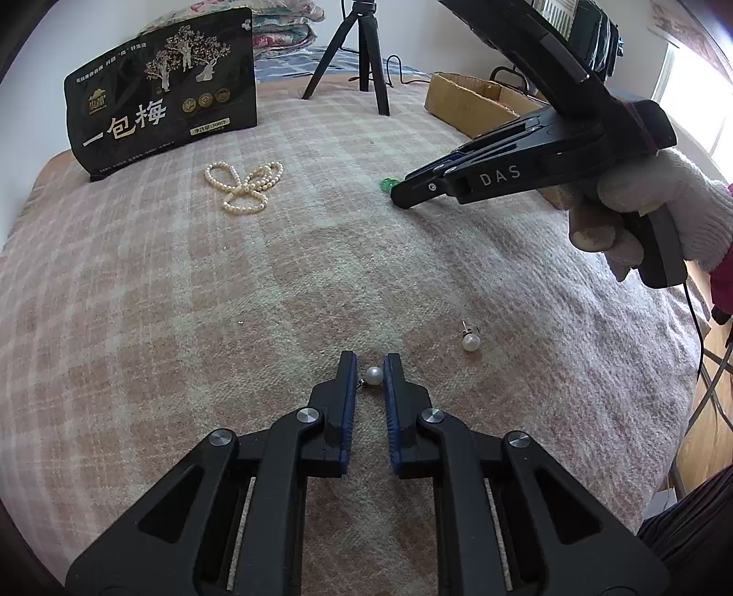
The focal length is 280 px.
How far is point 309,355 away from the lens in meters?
0.12

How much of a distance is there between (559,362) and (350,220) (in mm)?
155

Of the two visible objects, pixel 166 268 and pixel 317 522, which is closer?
pixel 317 522

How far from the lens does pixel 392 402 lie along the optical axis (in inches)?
3.38

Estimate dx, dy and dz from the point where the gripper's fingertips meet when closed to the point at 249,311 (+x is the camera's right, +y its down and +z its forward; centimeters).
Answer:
(-5.8, -2.3, 0.0)

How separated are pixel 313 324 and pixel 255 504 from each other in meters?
0.09

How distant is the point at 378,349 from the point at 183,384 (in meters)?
0.09

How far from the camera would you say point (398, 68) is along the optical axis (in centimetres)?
69.5

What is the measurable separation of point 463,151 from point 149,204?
24.8cm

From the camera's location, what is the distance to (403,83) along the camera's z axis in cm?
46.1

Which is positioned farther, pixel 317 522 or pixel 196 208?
pixel 196 208

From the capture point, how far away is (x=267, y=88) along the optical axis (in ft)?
1.22

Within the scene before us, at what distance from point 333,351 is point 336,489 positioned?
0.202ft

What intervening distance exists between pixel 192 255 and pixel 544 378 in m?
0.21

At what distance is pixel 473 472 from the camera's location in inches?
2.08

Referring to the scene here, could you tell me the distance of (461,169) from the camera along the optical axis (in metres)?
0.12

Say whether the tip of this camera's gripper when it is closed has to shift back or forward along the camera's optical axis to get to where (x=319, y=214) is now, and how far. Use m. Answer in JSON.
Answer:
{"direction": "forward", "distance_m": 0.046}

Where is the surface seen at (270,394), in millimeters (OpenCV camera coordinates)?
(-41, 45, 109)

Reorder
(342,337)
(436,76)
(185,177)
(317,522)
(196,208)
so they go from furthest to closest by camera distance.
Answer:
(436,76), (185,177), (196,208), (342,337), (317,522)

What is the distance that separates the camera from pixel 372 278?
151 mm

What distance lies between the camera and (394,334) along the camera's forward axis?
13.3 cm

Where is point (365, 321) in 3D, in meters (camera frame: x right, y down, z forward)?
(-0.001, 0.016, 0.135)

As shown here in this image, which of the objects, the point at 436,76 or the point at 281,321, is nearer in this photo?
the point at 281,321

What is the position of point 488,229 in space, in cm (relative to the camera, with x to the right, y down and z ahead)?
(8.9, -4.3, 19.0)

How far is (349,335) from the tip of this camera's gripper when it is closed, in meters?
0.01

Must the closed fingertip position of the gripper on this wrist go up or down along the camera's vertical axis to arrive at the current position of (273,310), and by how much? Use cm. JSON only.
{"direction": "up", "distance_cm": 2.4}

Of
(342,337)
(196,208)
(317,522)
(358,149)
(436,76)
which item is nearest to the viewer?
(317,522)
